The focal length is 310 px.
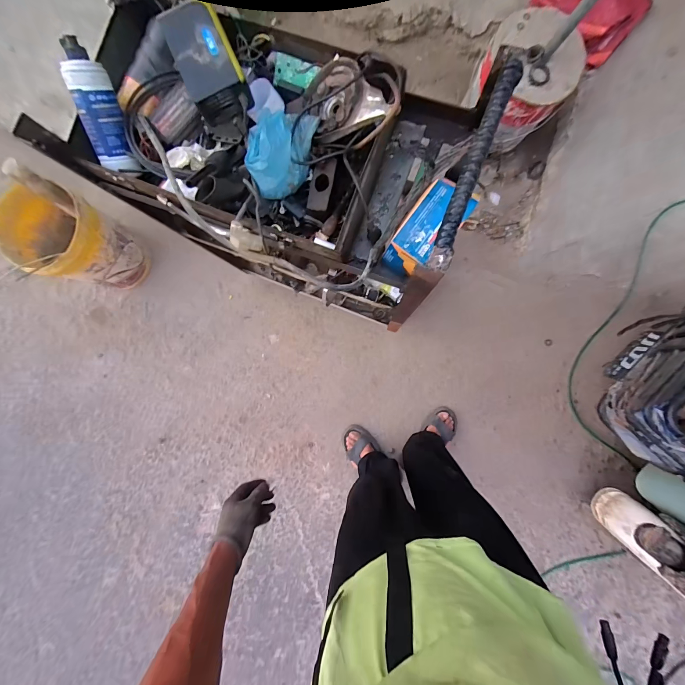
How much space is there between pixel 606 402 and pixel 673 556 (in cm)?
39.6

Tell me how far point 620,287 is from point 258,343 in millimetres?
1428

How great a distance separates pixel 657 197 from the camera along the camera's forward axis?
3.600 feet

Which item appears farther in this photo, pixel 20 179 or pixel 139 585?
pixel 139 585

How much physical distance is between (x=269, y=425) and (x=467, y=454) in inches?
31.62

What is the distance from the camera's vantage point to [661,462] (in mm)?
833

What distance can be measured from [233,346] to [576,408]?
138.8 cm

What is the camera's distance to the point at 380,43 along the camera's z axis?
130.2 cm

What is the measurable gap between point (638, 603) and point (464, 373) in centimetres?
103.0

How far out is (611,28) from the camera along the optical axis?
1.042 metres

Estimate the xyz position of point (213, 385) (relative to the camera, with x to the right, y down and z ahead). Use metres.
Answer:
(-0.559, 0.186, 1.353)

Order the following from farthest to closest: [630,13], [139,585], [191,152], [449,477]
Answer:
[139,585] → [630,13] → [449,477] → [191,152]

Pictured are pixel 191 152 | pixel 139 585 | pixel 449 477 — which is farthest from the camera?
pixel 139 585

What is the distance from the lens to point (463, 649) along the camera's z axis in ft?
0.974

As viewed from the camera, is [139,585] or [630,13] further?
[139,585]

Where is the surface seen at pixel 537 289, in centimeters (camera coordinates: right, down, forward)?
(77.2, -21.1, 123.4)

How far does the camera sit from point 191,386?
4.447 feet

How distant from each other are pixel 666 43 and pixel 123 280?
2191 millimetres

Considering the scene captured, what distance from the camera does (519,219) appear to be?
1.248 m

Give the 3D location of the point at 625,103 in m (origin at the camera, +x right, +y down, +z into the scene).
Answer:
(0.993, -0.839, 1.096)

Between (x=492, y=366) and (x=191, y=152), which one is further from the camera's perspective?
(x=492, y=366)

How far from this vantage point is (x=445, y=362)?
1.242 metres

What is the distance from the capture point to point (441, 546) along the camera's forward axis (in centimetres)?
50.9
